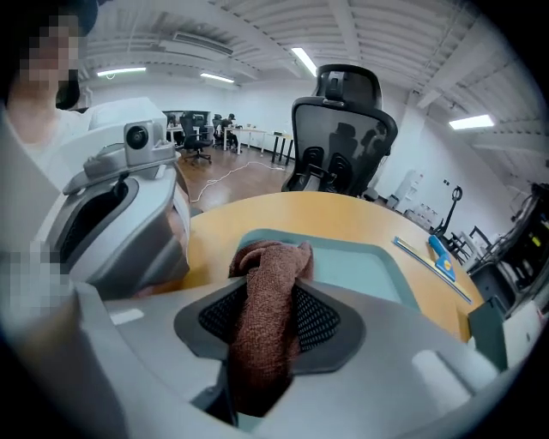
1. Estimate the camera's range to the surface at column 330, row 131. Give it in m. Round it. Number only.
0.5
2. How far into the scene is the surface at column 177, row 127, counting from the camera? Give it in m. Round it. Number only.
2.5
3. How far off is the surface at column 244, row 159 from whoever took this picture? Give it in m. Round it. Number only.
3.3
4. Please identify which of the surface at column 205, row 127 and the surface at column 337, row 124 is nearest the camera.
surface at column 337, row 124
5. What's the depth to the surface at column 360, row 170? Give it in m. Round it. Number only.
0.5
